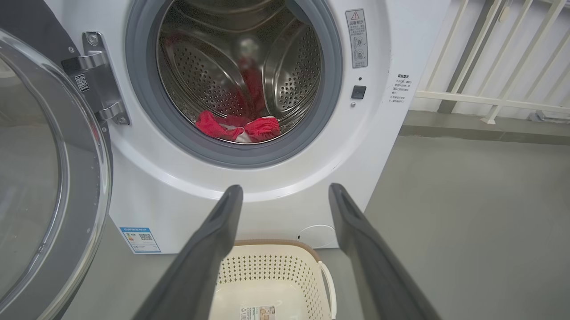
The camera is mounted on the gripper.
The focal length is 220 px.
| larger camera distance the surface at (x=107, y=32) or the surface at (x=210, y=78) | The surface at (x=210, y=78) |
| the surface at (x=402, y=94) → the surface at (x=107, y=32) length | 16.8 inches |
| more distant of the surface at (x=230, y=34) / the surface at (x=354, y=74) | The surface at (x=230, y=34) |
